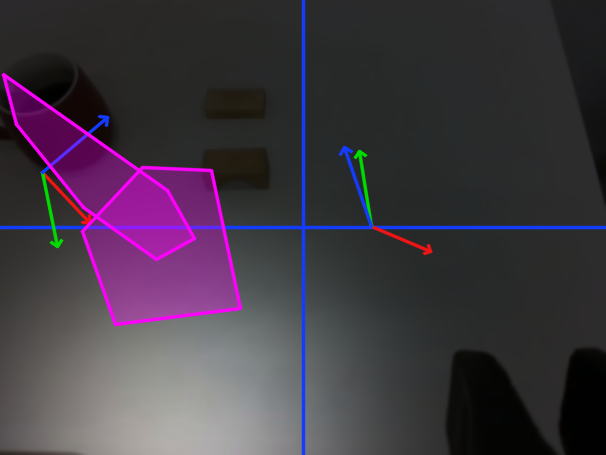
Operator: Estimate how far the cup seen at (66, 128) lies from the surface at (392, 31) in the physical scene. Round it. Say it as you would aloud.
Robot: fifteen inches
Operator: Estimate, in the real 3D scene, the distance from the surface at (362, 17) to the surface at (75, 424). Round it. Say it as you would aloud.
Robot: twenty-one inches
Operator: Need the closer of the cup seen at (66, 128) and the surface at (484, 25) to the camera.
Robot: the cup seen at (66, 128)
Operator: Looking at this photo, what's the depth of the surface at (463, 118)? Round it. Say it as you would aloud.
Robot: twenty-four inches
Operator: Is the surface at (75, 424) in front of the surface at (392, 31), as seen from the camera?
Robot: yes
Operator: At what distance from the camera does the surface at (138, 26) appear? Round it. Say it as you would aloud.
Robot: twenty-seven inches
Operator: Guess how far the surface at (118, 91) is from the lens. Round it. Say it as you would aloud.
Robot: twenty-five inches
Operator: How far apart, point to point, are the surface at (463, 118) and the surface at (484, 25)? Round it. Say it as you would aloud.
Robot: six inches
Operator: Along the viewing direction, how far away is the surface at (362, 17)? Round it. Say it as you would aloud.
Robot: twenty-seven inches
